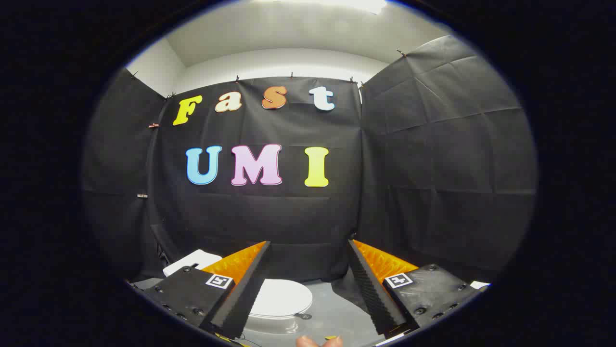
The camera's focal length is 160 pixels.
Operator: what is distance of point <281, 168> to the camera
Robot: around 106.3 centimeters
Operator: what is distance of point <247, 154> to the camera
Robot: around 103.9 centimeters
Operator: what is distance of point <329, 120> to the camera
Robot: around 113.1 centimeters
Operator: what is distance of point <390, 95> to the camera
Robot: around 76.8 centimeters
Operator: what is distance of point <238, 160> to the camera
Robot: around 102.9 centimeters
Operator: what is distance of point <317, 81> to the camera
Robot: around 112.5 centimeters
